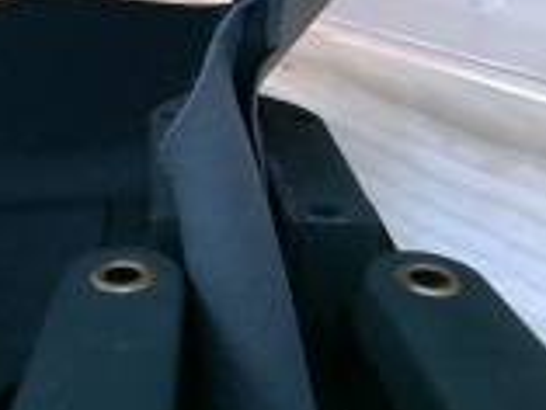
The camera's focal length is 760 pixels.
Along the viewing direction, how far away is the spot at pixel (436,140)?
Around 25.4 centimeters.

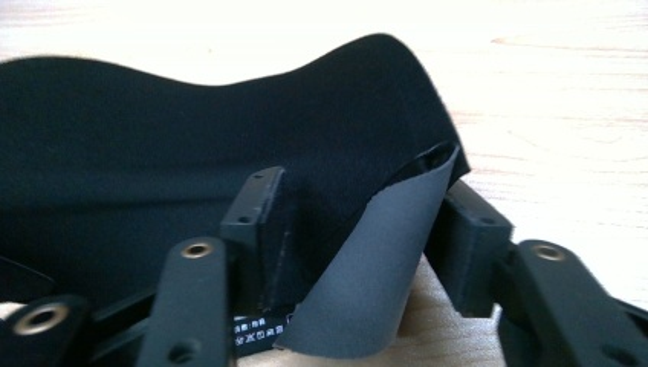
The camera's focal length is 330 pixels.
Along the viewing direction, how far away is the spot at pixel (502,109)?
Around 15.1 centimeters.

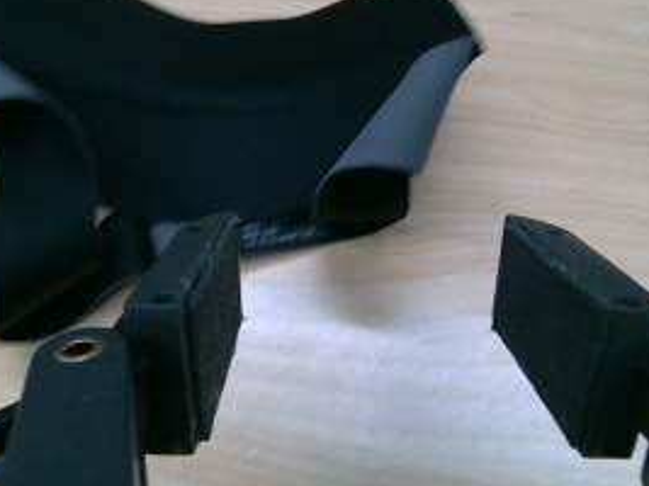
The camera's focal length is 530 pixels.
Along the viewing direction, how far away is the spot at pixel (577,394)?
Around 7.7 centimeters.

